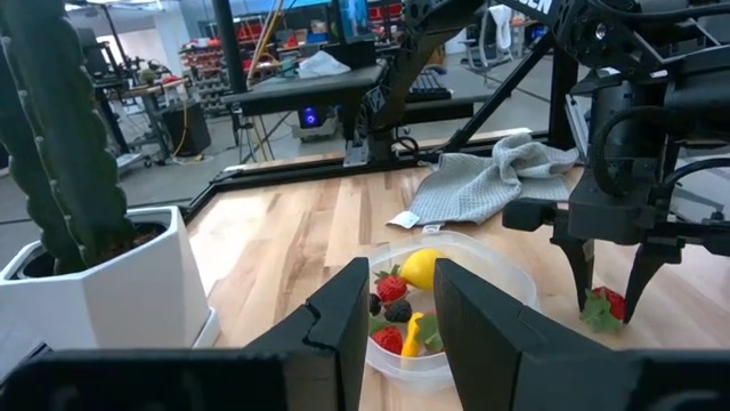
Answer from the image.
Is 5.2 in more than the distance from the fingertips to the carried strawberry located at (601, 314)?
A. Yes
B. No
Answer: B
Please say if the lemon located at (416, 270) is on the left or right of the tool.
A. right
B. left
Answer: A
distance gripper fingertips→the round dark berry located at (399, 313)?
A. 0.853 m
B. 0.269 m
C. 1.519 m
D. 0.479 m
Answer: B
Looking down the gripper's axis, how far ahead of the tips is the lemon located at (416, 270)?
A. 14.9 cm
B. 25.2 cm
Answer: B
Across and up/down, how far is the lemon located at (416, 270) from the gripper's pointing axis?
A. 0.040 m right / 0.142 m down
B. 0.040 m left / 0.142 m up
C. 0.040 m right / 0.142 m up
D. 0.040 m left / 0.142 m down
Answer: A
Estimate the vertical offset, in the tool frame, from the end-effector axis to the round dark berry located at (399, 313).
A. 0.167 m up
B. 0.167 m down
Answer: B
